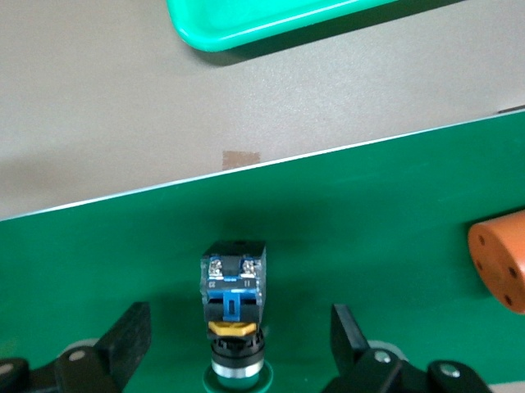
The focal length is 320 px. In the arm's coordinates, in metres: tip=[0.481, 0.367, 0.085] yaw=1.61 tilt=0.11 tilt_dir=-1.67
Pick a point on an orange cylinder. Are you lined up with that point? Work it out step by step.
Orange cylinder: pixel (496, 241)
Spot straight below the gripper: (243, 313)
Error right in the image ≈ 0.121 m
Error up in the image ≈ 0.039 m
Image right, in the arm's axes = (cos(yaw), sin(yaw)) = (cos(1.61), sin(1.61)) = (-0.039, 0.999)
Image up, in the arm's axes = (-sin(yaw), cos(yaw)) = (-0.999, -0.039)
Move = error right * image right + error up * image up = 0.121 * (-0.039, 0.999) + 0.039 * (-0.999, -0.039) = (-0.044, 0.119) m
Goal = tip + move = (0.481, 0.367) + (-0.044, 0.119) = (0.437, 0.486) m
Distance to move = sqrt((-0.044)^2 + 0.119^2) = 0.127 m
Lined up (within 0.02 m)? 0.127 >= 0.02, so no
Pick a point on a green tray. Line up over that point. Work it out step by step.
Green tray: pixel (363, 224)
Spot straight below the gripper: (243, 313)
Error right in the image ≈ 0.065 m
Error up in the image ≈ 0.042 m
Image right, in the arm's axes = (cos(yaw), sin(yaw)) = (cos(1.61), sin(1.61)) = (-0.039, 0.999)
Image up, in the arm's axes = (-sin(yaw), cos(yaw)) = (-0.999, -0.039)
Move = error right * image right + error up * image up = 0.065 * (-0.039, 0.999) + 0.042 * (-0.999, -0.039) = (-0.044, 0.063) m
Goal = tip + move = (0.481, 0.367) + (-0.044, 0.063) = (0.437, 0.430) m
Distance to move = sqrt((-0.044)^2 + 0.063^2) = 0.077 m
Lined up already (within 0.02 m)? 0.077 >= 0.02, so no
